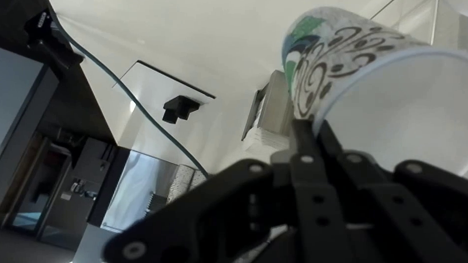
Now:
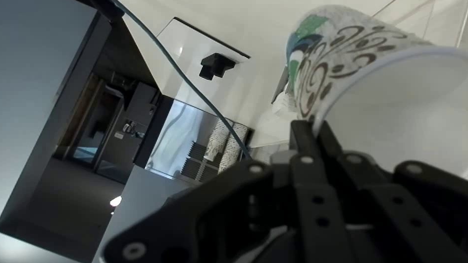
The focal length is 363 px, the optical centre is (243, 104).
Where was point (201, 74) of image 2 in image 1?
[164, 118]
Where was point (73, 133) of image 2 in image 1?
[13, 198]
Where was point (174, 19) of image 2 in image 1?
[137, 62]
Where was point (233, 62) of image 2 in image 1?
[198, 104]
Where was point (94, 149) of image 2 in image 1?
[37, 214]
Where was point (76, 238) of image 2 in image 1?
out of view
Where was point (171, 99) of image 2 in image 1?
[127, 150]
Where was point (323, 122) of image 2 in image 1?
on the gripper
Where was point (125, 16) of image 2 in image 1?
[85, 61]
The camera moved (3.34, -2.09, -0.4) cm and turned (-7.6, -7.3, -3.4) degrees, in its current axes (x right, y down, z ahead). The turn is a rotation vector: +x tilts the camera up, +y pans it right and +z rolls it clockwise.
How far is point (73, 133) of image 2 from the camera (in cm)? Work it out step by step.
Same point in image 1: (13, 198)
Lens distortion: small
Corrected for the turn = (13, 198) rotated by (7.6, 7.3, 3.4) degrees = (74, 132)
Parallax in x = 74 - 73 = 1 px, too small to triangulate
Estimated depth ≈ 651.3 cm
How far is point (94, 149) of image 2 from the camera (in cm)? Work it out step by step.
Same point in image 1: (37, 214)
Lens distortion: small
Corrected for the turn = (37, 214) rotated by (7.6, 7.3, 3.4) degrees = (95, 148)
Parallax in x = 95 - 94 = 1 px, too small to triangulate
Estimated depth ≈ 668.3 cm
